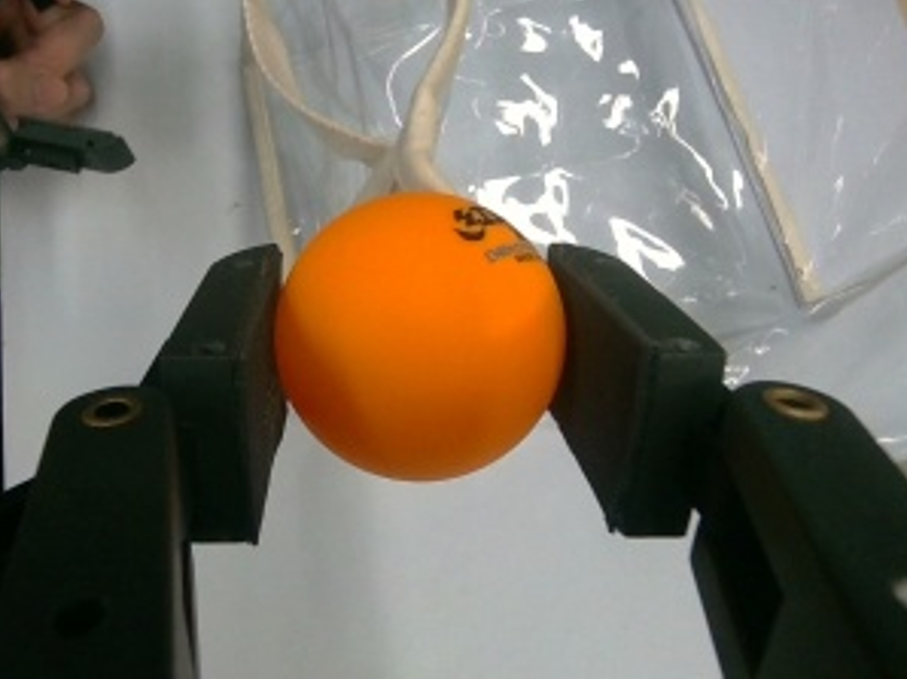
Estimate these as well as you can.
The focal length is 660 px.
From this photo, how wide is the orange ball?
Answer: 4.3 cm, roughly.
Distance of the bag seen at <671, 102> from the lens?
Answer: Estimated at 34.0 cm.
